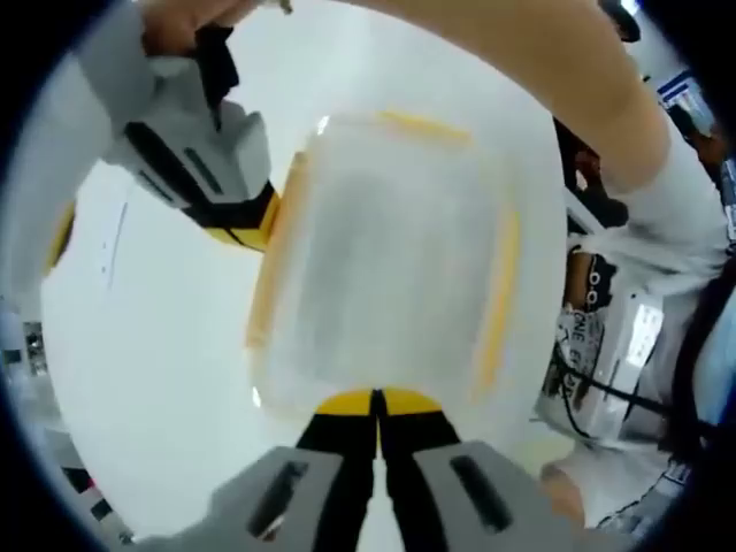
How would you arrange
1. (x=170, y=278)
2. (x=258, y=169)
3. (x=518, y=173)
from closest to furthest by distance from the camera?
(x=258, y=169) < (x=170, y=278) < (x=518, y=173)

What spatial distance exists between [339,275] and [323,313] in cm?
3.4

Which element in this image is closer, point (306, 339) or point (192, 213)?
point (192, 213)

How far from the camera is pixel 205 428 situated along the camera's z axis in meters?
0.178

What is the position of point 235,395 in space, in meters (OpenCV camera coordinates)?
(-0.132, 0.114, 0.184)

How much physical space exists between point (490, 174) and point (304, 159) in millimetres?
185

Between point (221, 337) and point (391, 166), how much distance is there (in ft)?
0.731

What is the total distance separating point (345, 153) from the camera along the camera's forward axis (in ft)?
0.671

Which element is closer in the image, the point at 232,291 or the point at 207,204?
the point at 207,204

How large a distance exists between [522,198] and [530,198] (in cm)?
1.3

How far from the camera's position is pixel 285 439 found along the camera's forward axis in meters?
0.185

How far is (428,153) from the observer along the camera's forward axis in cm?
21.0

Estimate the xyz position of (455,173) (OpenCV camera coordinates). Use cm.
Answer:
(8.0, -9.9, 21.1)

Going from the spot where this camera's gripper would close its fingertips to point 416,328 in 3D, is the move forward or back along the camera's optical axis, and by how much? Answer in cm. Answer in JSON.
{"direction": "forward", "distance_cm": 7.5}

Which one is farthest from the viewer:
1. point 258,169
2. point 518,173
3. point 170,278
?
point 518,173

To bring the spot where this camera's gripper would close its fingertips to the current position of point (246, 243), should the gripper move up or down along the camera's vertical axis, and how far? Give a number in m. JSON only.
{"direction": "up", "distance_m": 0.073}

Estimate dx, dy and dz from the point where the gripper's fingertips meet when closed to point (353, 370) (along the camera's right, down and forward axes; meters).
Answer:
(-0.014, 0.029, 0.070)

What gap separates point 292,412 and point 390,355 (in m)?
0.105

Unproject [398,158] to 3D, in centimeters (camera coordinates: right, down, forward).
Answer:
(2.3, -11.0, 20.8)

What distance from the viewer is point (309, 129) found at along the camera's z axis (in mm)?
204

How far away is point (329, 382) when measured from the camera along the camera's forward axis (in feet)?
0.630

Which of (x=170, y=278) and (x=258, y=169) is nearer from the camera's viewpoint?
(x=258, y=169)

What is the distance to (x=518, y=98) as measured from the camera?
8.98 inches

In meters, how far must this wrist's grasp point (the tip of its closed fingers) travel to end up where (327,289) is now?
0.090

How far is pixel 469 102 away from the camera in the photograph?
0.720ft

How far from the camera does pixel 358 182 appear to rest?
0.668 feet

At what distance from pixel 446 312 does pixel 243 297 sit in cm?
17.8
